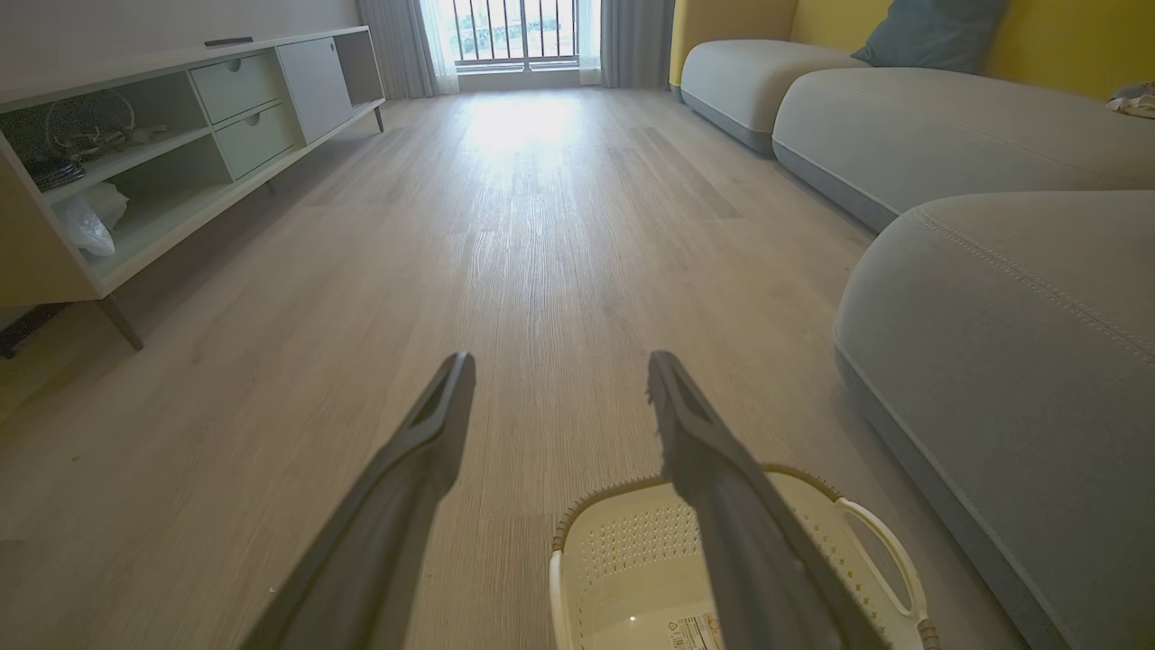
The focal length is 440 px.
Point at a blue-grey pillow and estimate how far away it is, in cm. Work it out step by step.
Pixel: (936, 32)
Edge pixels: (870, 36), (994, 36)
Apparent span = 994 - 870 = 124 px
Real span ≈ 37.7 cm
Depth = focal length × real span / apparent span = 440 × 37.7 / 124 = 133.8 cm
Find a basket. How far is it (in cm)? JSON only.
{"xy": [632, 598], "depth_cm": 48.6}
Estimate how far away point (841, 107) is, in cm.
123.1
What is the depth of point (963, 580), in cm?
49.4
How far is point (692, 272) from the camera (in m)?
1.088
